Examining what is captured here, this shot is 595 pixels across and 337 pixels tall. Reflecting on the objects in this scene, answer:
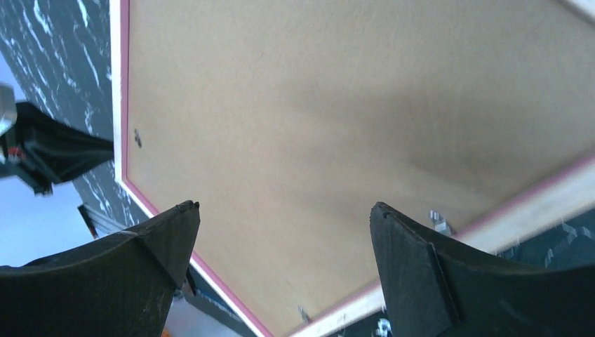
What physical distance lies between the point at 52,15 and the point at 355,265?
458mm

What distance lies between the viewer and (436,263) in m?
0.080

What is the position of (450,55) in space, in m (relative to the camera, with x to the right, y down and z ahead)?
(0.075, -0.057, 0.149)

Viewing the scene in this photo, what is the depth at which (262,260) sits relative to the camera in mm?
320

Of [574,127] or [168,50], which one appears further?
[168,50]

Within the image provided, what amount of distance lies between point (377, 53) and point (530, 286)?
14.7cm

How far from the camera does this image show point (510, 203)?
0.162 metres

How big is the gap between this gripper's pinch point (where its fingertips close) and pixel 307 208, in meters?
0.098

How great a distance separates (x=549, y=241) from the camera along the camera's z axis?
159 mm

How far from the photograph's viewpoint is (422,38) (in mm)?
152

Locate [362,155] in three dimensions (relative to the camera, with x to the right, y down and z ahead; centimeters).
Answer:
(4.3, -1.1, 20.3)

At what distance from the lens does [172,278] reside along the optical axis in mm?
117

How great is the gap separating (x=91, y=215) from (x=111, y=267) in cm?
76.7

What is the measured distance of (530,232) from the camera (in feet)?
0.494

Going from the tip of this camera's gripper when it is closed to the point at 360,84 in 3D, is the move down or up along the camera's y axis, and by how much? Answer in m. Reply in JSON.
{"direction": "up", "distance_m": 0.070}

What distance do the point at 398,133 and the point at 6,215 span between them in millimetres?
776

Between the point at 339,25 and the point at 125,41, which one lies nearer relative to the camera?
the point at 339,25

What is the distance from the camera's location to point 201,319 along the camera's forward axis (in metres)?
0.567

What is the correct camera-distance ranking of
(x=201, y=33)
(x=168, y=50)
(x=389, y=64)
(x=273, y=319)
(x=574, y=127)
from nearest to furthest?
(x=574, y=127), (x=389, y=64), (x=201, y=33), (x=168, y=50), (x=273, y=319)

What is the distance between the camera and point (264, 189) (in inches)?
10.33

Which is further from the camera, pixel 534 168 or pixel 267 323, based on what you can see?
pixel 267 323

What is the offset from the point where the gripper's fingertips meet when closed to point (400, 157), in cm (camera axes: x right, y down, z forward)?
(7.1, -2.6, 3.9)

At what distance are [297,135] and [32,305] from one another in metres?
0.185

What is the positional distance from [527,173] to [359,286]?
0.156 m

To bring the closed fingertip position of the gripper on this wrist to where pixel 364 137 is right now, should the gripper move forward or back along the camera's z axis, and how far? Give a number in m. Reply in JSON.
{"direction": "forward", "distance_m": 0.048}

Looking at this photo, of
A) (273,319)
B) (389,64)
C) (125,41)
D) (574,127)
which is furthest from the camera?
(273,319)

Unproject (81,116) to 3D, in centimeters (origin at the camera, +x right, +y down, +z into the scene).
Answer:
(-33.2, -8.5, 46.2)
